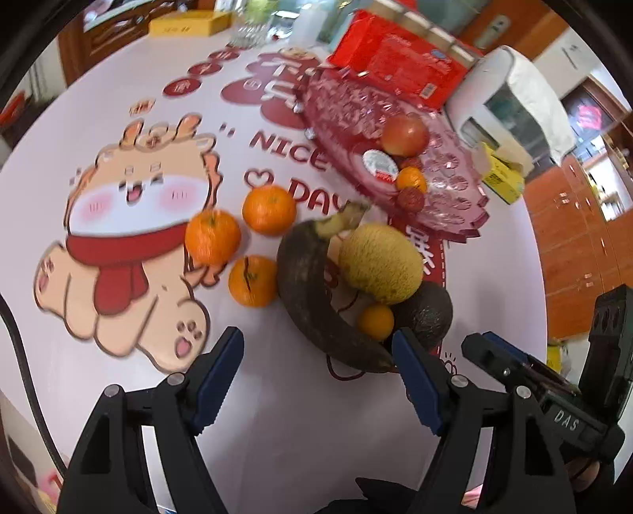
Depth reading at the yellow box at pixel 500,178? approx. 382 millimeters
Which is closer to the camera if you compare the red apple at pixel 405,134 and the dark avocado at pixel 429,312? the dark avocado
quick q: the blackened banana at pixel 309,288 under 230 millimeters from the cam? yes
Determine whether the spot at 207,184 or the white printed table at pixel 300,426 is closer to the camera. the white printed table at pixel 300,426
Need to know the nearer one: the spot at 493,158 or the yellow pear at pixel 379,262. the yellow pear at pixel 379,262
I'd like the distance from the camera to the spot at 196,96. approx. 241 millimeters
